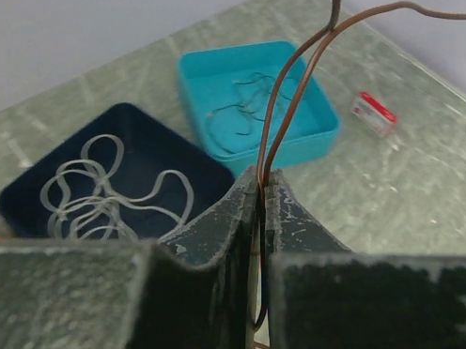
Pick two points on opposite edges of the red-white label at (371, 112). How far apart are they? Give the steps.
True size ≈ 7.1 cm
Opposite edges: (355, 99), (392, 129)
Apparent size = sqrt((392 - 355)^2 + (129 - 99)^2) = 48 px
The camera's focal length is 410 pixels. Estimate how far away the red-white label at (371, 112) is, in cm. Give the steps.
Depth = focal length * true size / apparent size = 410 * 7.1 / 48 = 60.6 cm
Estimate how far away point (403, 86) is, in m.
0.70
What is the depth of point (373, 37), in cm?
77.5
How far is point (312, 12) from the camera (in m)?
0.78
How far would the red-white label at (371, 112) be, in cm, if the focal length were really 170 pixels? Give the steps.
Depth = focal length * true size / apparent size = 170 * 7.1 / 48 = 25.1 cm
